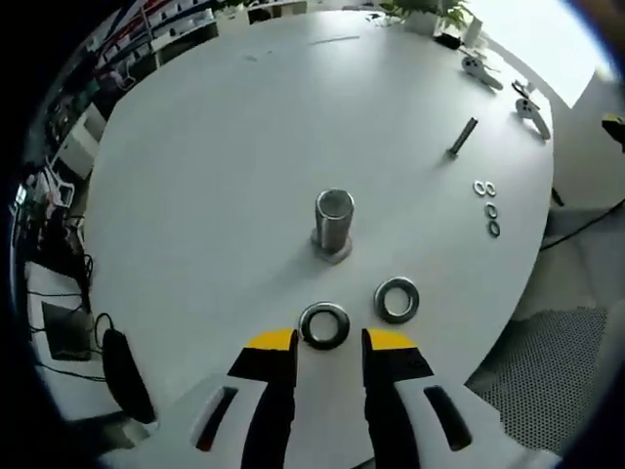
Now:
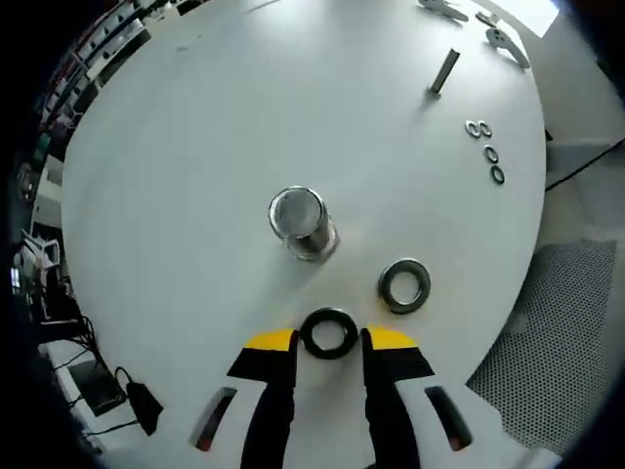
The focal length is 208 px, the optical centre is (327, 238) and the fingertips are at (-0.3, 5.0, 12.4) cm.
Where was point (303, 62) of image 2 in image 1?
[351, 104]
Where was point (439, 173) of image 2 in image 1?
[442, 218]
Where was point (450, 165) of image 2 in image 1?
[453, 214]
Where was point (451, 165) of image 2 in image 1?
[454, 214]
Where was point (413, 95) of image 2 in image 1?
[435, 152]
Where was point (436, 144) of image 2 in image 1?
[444, 195]
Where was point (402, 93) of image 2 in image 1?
[426, 149]
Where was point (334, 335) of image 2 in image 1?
[329, 328]
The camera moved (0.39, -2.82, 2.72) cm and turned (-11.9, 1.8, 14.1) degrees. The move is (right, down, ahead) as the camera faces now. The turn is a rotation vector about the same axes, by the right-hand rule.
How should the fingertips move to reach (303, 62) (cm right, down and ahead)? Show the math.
In image 1: (351, 104)
Lens distortion: too large to triangulate
Depth by eye ≈ 15.2 cm
Right of the camera ≈ -2.4 cm
Down from the camera ≈ -17.8 cm
From the fingertips = (right, down, depth) - fingertips = (-2.4, -17.8, 15.2) - (-0.3, 5.0, 12.4) = (-2.1, -22.8, 2.8) cm
If I closed now, would that point be between the fingertips? no
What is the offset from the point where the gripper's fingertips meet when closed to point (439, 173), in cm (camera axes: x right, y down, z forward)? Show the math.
In image 1: (442, 218)
Lens distortion: significant, but it mostly cancels in the depth
Without the rotation = (442, 218) rotated by (11.9, -1.8, -14.1) degrees = (426, 146)
Disparity in y = 146 - 173 = -27 px
Pixels from centre = 146 - 238 = -92 px
Depth = (focal length · move down - pixels from centre · move ahead) / disparity = (208 · (-2.82) - (-92) · 2.72) / (-27) = (-586.56 - (-250.24)) / (-27) = -336.32 / (-27) = 12.5 cm
Right of the camera ≈ 7.9 cm
Down from the camera ≈ -4.6 cm
From the fingertips = (right, down, depth) - fingertips = (7.9, -4.6, 12.5) - (-0.3, 5.0, 12.4) = (8.2, -9.6, 0.1) cm
If I closed now, would that point be between the fingertips? no
